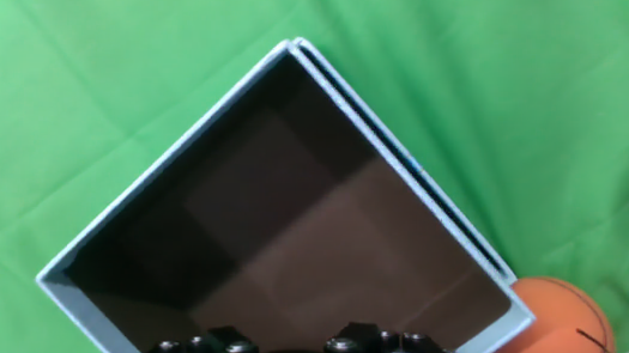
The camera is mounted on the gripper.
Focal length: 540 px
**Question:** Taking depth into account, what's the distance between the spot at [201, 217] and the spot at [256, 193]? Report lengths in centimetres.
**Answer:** 3.4 centimeters

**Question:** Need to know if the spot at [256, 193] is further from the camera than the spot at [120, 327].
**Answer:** Yep

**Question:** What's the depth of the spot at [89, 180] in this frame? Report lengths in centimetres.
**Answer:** 30.5 centimeters

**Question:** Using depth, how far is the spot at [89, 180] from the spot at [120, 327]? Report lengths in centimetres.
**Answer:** 9.5 centimeters

